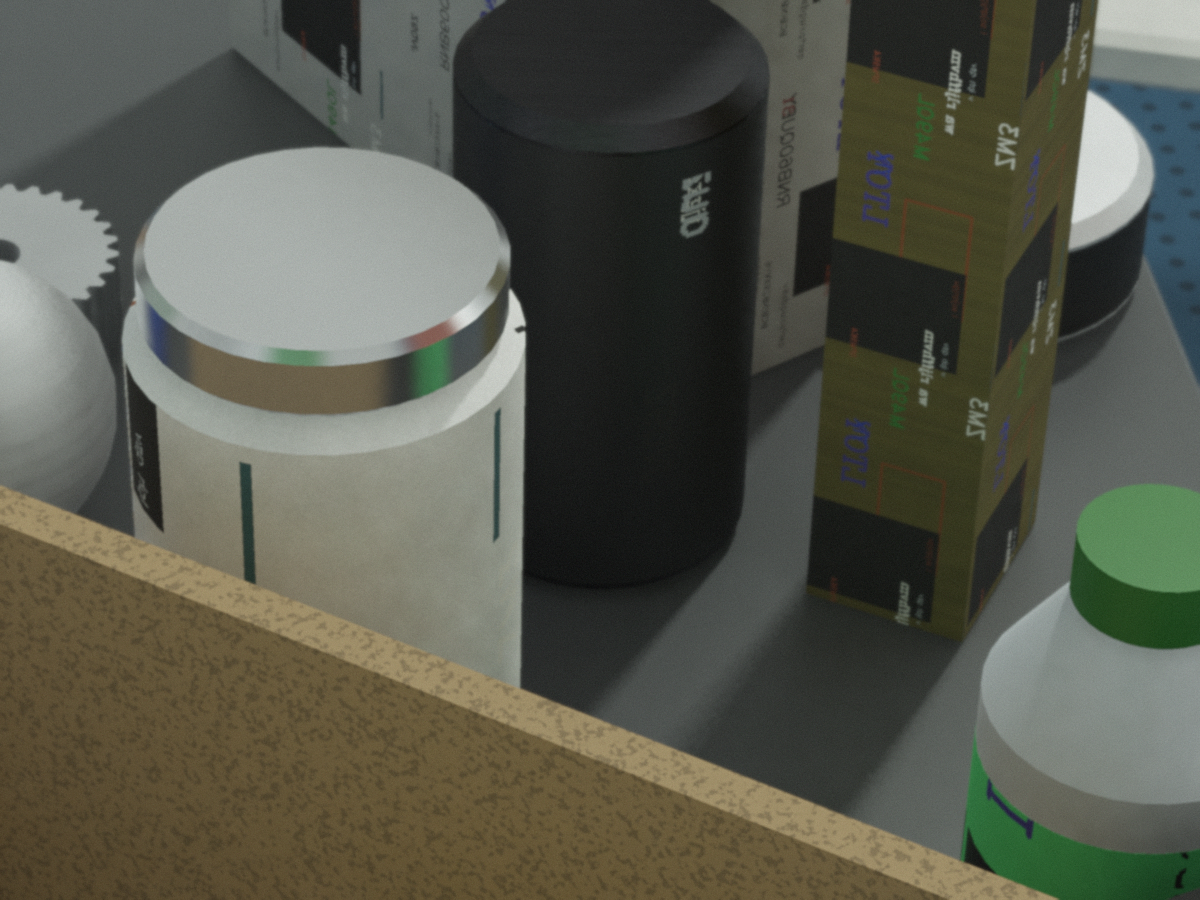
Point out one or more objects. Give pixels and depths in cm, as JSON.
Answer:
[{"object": "can", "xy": [623, 268], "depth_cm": 77.5}]

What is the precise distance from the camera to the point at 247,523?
27.54 inches

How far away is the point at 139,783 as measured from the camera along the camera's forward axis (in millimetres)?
677

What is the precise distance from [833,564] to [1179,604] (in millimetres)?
182

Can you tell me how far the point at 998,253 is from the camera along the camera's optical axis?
759mm

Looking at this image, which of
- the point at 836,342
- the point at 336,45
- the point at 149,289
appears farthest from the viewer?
the point at 336,45

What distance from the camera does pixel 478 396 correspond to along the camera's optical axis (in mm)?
700

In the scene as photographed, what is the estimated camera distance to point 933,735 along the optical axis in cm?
79.8

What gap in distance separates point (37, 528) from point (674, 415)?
0.614 ft

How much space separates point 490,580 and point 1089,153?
25.1 centimetres

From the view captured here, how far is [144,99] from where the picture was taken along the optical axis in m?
0.986

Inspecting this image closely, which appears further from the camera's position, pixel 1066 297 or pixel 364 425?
pixel 1066 297

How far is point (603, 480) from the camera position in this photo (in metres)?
0.809

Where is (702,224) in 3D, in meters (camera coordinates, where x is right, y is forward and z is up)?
(0.021, 0.776, 0.046)

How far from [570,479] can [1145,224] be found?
0.601 ft

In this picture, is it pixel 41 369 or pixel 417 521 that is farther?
pixel 41 369

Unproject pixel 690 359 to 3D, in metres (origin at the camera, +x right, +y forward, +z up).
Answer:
(0.019, 0.796, 0.019)

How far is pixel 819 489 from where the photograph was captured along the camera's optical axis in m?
0.814
